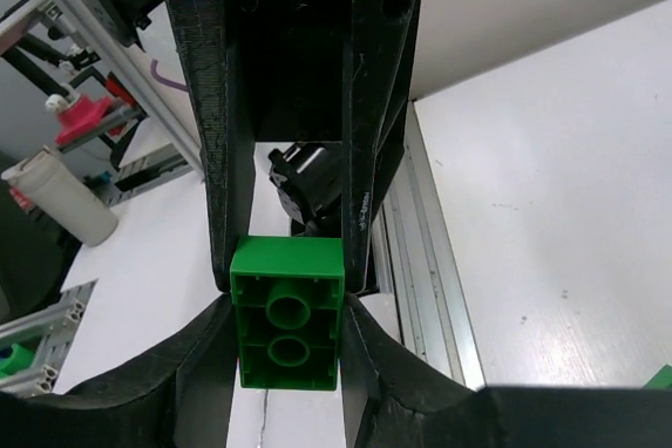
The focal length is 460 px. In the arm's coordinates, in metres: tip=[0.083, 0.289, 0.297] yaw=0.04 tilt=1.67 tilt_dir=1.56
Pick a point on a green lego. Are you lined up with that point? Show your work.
Green lego: at (287, 279)
Going straight down, the gripper lands at: (288, 303)
Error right in the image ≈ 0.008 m
Error up in the image ≈ -0.005 m, ignoring height (the point only appears above the landing spot because of the viewpoint)
Image right, in the arm's axes = (cos(yaw), sin(yaw)) = (cos(0.04), sin(0.04)) = (0.999, 0.040)
Image up, in the arm's axes = (-sin(yaw), cos(yaw)) = (-0.040, 0.999)
Move = error right × image right + error up × image up = 0.008 × (0.999, 0.040) + (-0.005) × (-0.040, 0.999) = (0.008, -0.005) m
Target = tip + move = (0.083, 0.289) + (0.008, -0.005) = (0.091, 0.284) m
Length of the move = √(0.008² + (-0.005)²) = 0.009 m
Lined up (within 0.02 m)? 0.009 < 0.02, so yes
